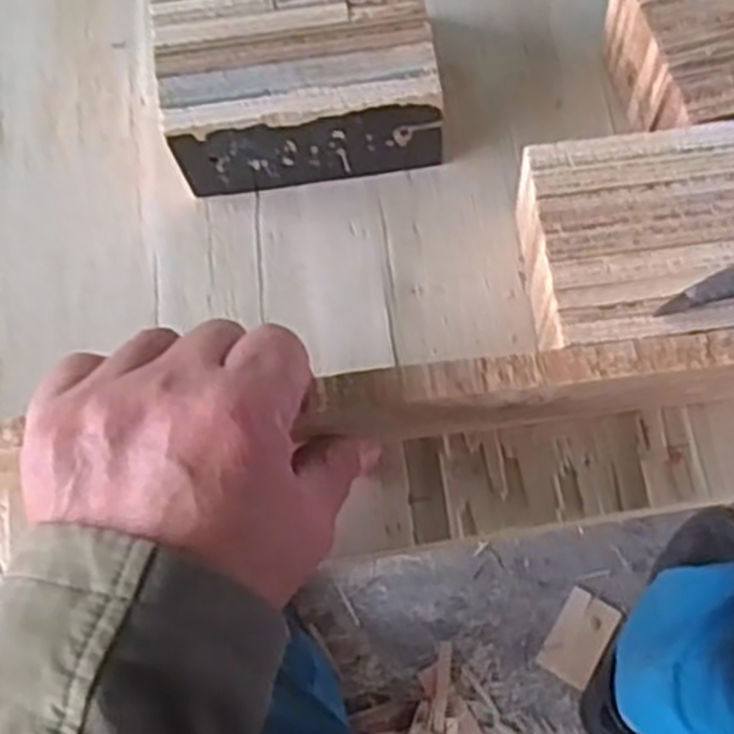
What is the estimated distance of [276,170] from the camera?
436mm

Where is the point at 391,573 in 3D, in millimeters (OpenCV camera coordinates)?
(29, 228, 1031)

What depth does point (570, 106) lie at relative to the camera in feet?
1.479

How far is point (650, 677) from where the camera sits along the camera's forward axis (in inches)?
32.04

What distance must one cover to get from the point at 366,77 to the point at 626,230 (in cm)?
12.9

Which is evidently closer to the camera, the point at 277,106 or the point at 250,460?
the point at 250,460

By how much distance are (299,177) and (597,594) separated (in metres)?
0.708

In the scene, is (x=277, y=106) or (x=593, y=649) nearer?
(x=277, y=106)

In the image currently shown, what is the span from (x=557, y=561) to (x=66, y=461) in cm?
78.1

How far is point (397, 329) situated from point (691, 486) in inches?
5.77

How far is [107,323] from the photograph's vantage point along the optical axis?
43.7cm

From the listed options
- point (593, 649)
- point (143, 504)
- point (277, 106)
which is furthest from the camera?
point (593, 649)

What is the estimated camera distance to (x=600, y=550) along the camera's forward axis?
1.017 meters

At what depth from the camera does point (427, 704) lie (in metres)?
0.974

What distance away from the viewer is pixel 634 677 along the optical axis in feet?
2.751

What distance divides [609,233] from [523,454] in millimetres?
103

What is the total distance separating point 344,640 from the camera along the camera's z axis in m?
1.013

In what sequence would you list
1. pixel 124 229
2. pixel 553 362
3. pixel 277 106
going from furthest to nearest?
1. pixel 124 229
2. pixel 277 106
3. pixel 553 362

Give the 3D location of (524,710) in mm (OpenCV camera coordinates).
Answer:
(166, 359, 969)

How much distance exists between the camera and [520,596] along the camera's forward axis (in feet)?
3.302

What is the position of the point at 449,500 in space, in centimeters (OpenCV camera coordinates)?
(3.5, 5.7, 39.7)

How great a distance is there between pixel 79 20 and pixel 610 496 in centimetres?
36.2

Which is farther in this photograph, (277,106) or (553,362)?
(277,106)
